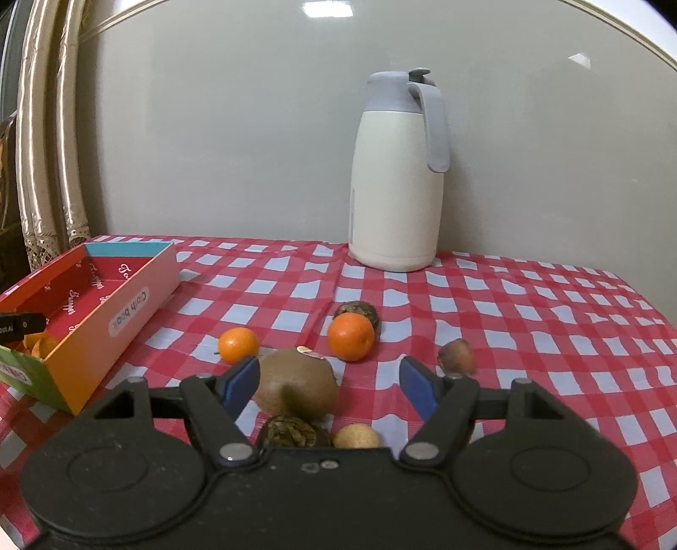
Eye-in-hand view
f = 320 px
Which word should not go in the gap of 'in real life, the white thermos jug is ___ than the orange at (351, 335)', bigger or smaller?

Smaller.

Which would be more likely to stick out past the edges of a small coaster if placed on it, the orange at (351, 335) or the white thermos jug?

The white thermos jug.

